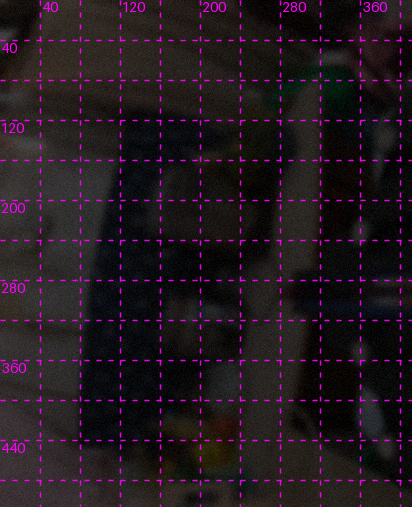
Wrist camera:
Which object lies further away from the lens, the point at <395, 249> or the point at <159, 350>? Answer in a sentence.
Given the point at <395, 249> and the point at <159, 350>, the farther one from the lens is the point at <159, 350>.

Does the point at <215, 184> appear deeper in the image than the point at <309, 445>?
yes

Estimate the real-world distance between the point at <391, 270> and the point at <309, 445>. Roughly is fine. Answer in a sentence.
From the point at <391, 270> to the point at <309, 445> it is 0.57 meters.

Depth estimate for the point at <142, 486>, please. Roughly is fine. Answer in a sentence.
Measured from the camera, the point at <142, 486> is 0.80 meters away.

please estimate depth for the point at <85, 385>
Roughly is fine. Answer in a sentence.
The camera sees the point at <85, 385> at a depth of 1.03 meters.

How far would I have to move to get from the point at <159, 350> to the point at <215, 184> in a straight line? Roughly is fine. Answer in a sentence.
The point at <159, 350> and the point at <215, 184> sit about 0.56 meters from each other.

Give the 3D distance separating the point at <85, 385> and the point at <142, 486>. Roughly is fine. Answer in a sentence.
distance from the point at <85, 385> to the point at <142, 486> is roughly 0.44 meters

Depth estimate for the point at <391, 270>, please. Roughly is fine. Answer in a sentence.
The distance from the camera to the point at <391, 270> is 0.07 meters.

